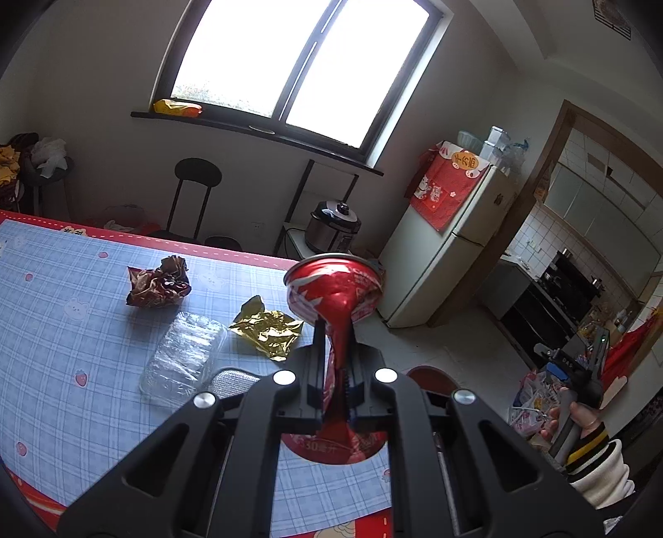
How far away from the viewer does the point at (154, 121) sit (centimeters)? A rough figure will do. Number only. 85
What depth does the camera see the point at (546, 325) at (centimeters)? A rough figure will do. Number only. 218
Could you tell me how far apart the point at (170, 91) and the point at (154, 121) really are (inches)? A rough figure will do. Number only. 8
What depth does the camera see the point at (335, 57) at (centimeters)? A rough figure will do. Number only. 113
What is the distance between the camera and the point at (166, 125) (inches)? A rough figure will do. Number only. 35
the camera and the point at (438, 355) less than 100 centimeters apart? No.
